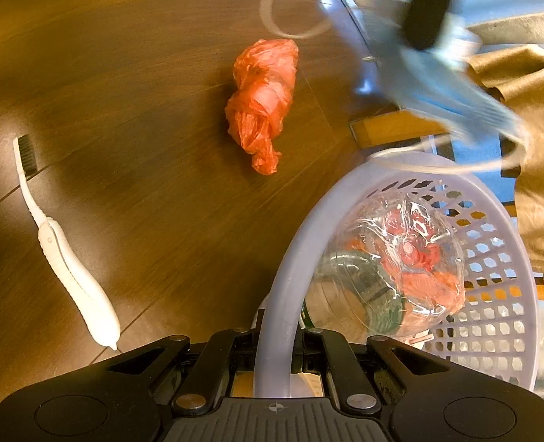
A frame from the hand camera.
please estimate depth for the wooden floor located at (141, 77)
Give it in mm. Approx. 231 mm
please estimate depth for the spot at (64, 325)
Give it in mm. Approx. 166 mm
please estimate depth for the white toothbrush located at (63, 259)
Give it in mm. Approx. 164 mm
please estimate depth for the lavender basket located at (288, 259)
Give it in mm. Approx. 107 mm
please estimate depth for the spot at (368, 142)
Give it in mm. Approx. 476 mm
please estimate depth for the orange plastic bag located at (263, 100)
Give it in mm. Approx. 255 mm
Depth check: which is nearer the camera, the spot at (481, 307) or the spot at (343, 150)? The spot at (481, 307)
